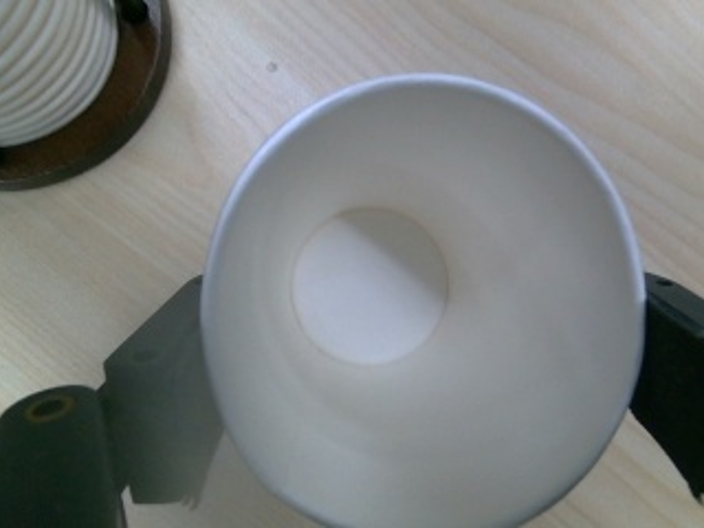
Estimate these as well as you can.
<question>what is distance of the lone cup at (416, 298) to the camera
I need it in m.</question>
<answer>Close to 0.146 metres.</answer>
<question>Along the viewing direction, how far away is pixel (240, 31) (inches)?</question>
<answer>I'd say 6.7 inches.</answer>
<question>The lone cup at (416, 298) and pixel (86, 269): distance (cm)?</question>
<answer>Roughly 10.9 centimetres in a straight line.</answer>
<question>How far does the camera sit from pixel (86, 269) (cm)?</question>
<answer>Approximately 16.3 centimetres.</answer>
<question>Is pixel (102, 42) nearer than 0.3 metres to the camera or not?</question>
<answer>yep</answer>
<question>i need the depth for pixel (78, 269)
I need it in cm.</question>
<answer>Estimated at 16.3 centimetres.</answer>
